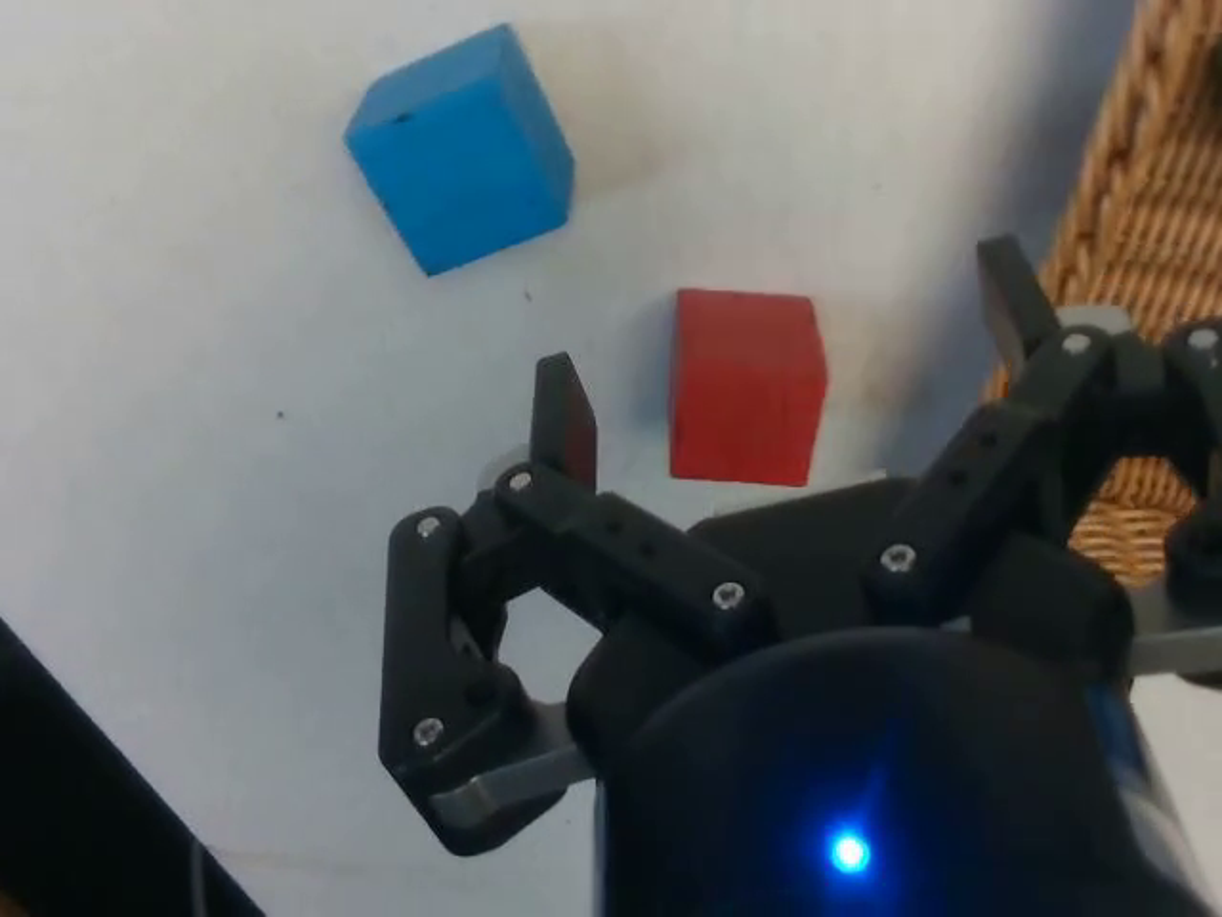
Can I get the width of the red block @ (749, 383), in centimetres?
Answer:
5.1 cm or so.
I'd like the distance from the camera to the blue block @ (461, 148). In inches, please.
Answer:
Roughly 13.1 in.
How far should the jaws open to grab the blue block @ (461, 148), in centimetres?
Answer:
The blue block @ (461, 148): about 6.2 cm.
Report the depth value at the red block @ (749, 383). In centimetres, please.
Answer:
It's roughly 38.0 cm from the lens.
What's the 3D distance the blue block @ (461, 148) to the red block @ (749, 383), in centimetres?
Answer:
Around 11.8 cm.
